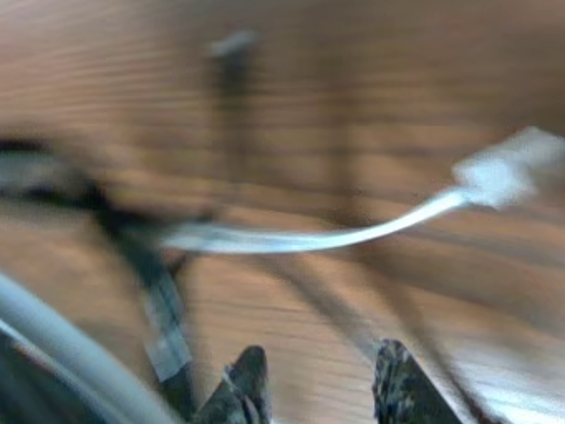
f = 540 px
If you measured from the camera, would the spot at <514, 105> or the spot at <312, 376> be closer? It looks like the spot at <514, 105> is nearer.
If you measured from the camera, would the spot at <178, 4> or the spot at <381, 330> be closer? It looks like the spot at <381, 330> is nearer.
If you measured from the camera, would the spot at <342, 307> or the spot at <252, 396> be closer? It looks like the spot at <252, 396> is nearer.
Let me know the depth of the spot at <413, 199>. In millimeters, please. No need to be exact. The depth is 193 mm.
